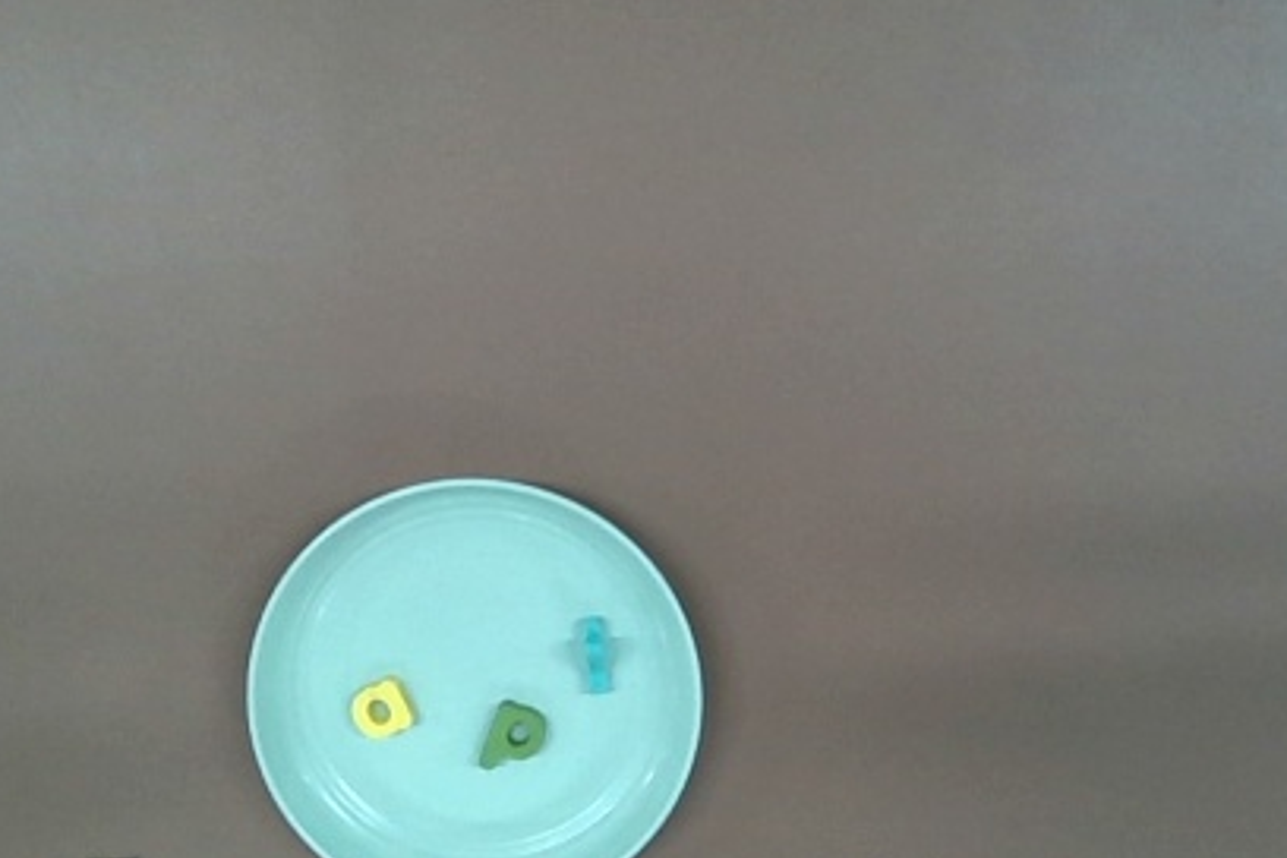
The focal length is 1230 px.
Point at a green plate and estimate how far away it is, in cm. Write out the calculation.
Position in the image: (452, 588)
Edge pixels: (250, 697), (701, 697)
Size in the image = 701 − 250 = 451 px
True size ≈ 19.9 cm
Distance from the camera = focal length × true size ÷ size in the image = 1230 × 19.9 ÷ 451 = 54.3 cm
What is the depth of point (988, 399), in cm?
53.4
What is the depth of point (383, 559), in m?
0.542
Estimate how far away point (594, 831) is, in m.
0.555
